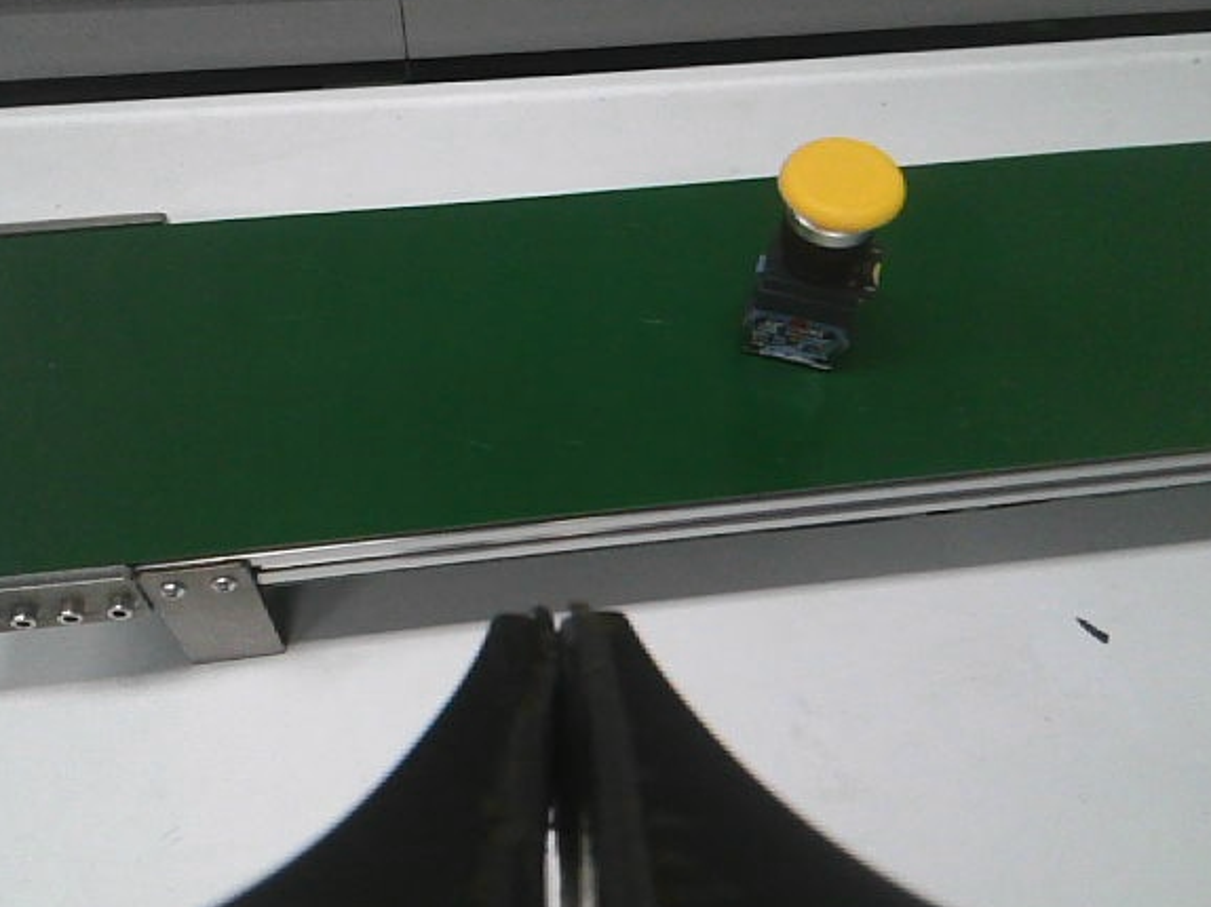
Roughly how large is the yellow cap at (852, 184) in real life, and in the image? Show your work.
Physical size ≈ 3.6 cm
Endpoints: (779, 184), (904, 184)
Size in the image = 904 - 779 = 125 px
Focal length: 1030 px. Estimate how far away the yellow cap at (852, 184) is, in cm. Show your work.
Depth = focal length * physical size / size in the image = 1030 * 3.6 / 125 = 29.7 cm
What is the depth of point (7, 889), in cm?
33.0
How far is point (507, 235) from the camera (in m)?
0.401
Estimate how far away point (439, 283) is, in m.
0.387
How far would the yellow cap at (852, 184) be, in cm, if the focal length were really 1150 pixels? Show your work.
Depth = focal length * physical size / size in the image = 1150 * 3.6 / 125 = 33.1 cm
